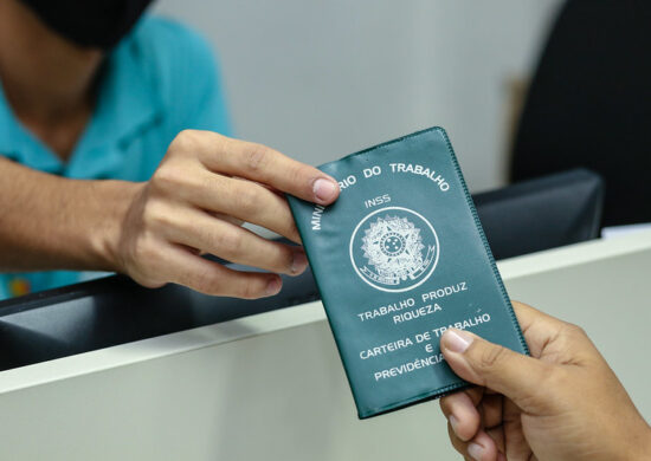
> What width must the gripper clear to close on the green work booklet?
Options: 10 cm | 7 cm
10 cm
> Give the true size of the green work booklet along its longest axis.
Options: 15 cm | 8 cm | 5 cm
15 cm
